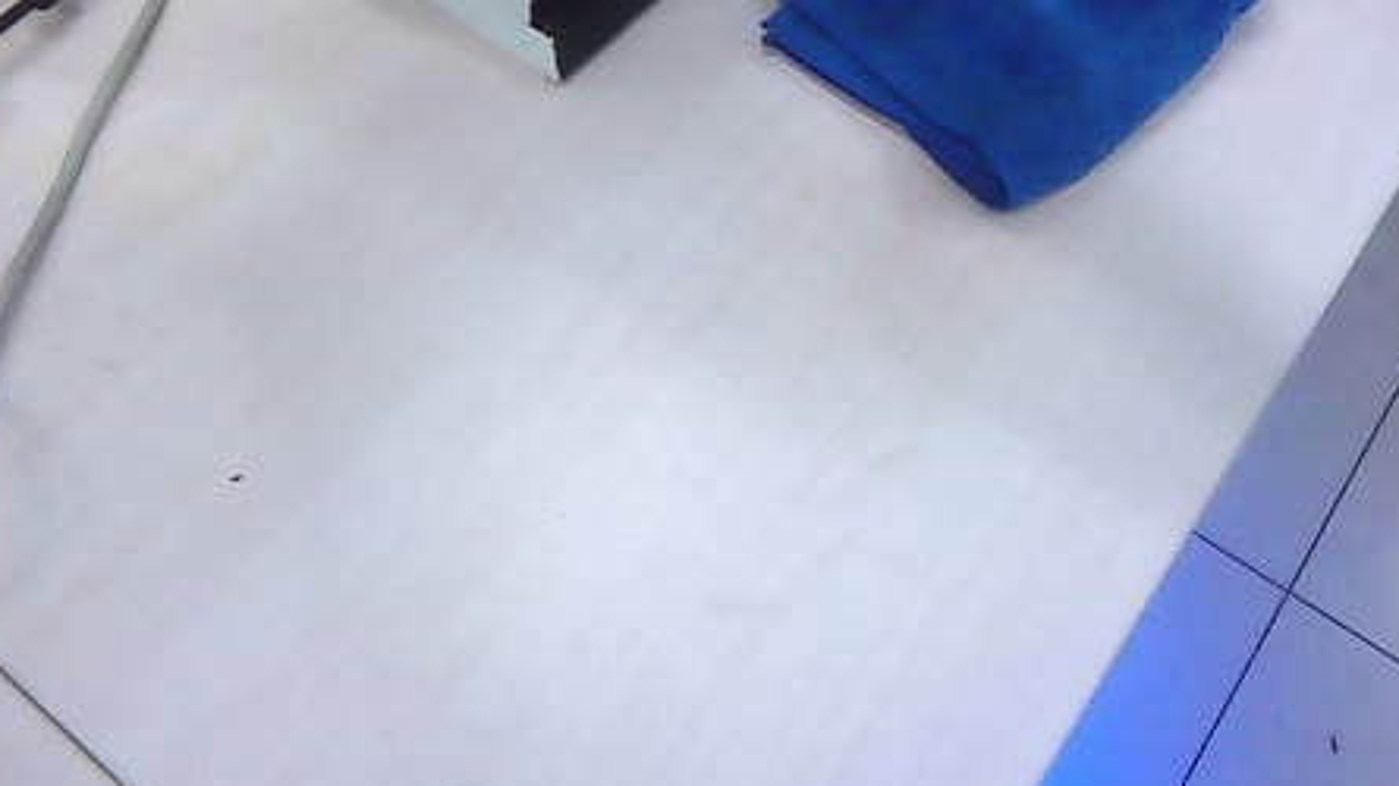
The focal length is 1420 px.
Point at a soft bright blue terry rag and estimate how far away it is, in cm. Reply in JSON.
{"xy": [1017, 80], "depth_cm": 62.5}
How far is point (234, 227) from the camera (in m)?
0.598
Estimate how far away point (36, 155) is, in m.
0.617
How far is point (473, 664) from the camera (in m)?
0.495
